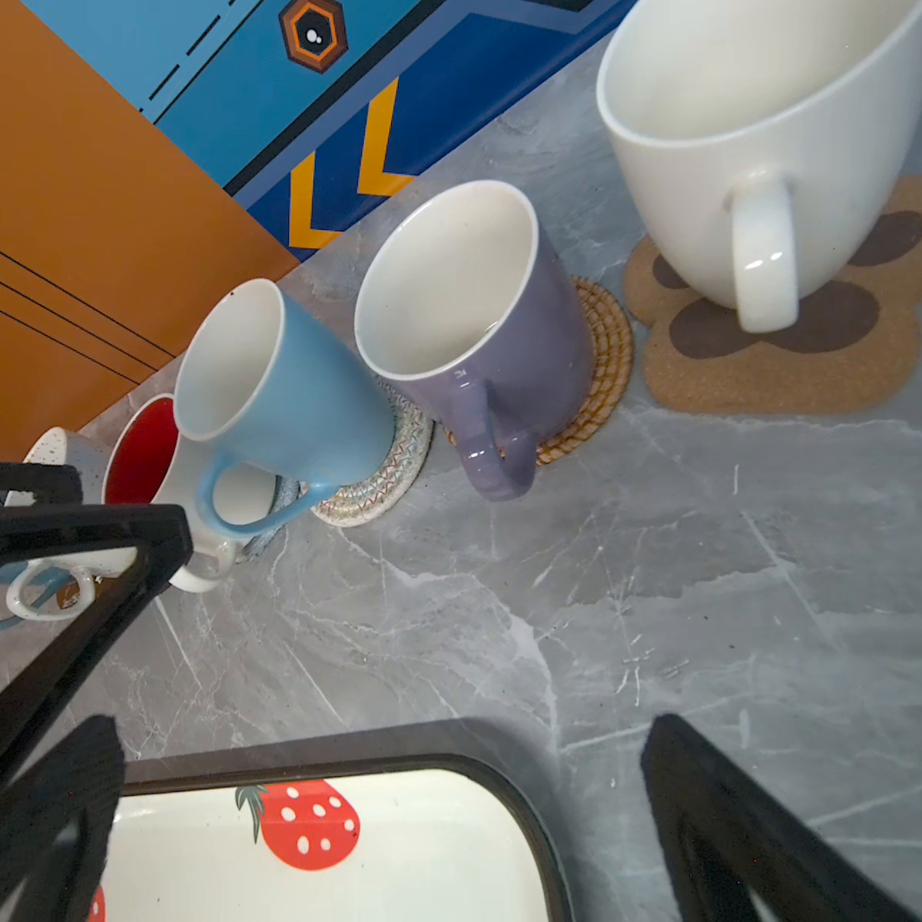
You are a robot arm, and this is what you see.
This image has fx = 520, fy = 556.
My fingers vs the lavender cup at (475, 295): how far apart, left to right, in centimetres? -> Estimate: 4.7 cm to the right.
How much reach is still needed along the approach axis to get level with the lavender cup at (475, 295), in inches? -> 8.0 in ahead.
